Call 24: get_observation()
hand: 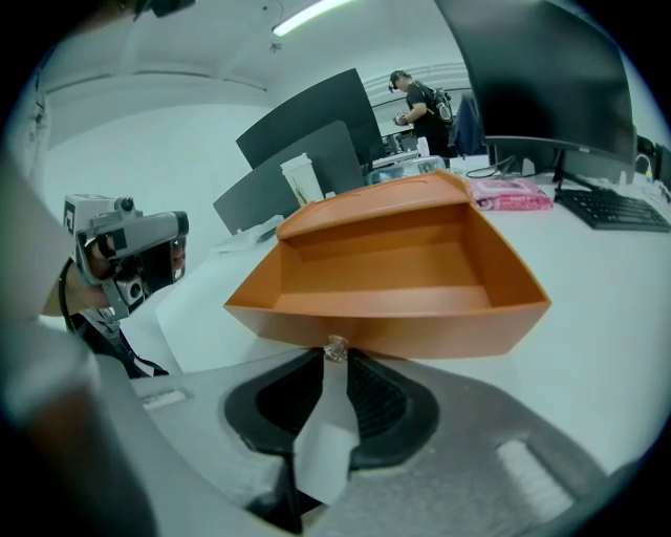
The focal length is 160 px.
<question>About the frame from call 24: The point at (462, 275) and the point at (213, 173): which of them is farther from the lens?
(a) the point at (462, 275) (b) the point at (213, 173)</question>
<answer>(b) the point at (213, 173)</answer>
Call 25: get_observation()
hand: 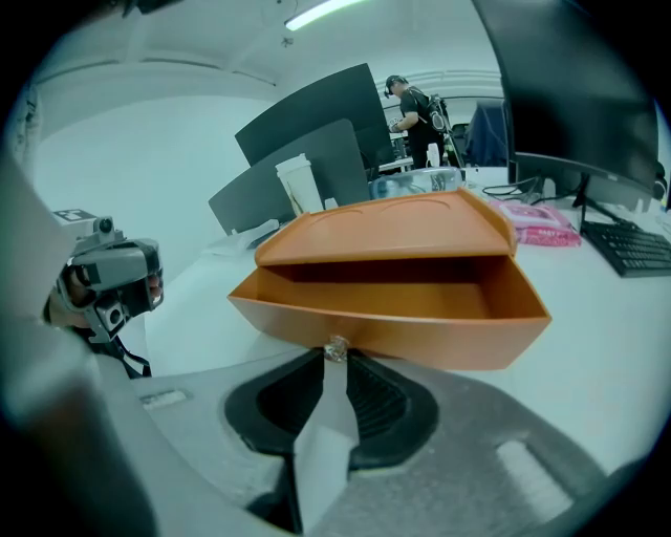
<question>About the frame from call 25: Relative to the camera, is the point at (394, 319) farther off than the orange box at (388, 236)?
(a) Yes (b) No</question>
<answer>(b) No</answer>
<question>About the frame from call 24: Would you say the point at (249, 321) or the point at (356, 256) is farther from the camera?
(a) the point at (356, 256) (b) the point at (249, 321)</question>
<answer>(a) the point at (356, 256)</answer>
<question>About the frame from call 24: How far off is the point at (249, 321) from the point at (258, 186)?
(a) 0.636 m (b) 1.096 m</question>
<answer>(a) 0.636 m</answer>
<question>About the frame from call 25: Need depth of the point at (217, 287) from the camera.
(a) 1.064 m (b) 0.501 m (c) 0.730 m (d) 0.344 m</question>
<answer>(d) 0.344 m</answer>
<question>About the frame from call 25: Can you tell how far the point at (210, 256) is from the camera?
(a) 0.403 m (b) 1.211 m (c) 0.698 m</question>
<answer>(c) 0.698 m</answer>
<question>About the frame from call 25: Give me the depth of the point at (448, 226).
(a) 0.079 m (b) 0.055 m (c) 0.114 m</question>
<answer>(c) 0.114 m</answer>
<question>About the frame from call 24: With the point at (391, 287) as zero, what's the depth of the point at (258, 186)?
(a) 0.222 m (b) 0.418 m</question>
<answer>(b) 0.418 m</answer>
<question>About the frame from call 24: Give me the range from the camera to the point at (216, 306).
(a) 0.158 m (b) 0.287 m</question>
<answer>(b) 0.287 m</answer>
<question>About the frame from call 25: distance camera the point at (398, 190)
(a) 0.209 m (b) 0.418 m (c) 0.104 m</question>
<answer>(b) 0.418 m</answer>
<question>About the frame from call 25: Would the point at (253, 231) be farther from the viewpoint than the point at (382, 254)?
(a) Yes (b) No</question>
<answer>(a) Yes</answer>
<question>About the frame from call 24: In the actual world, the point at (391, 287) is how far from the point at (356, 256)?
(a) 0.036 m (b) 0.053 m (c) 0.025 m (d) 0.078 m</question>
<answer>(d) 0.078 m</answer>
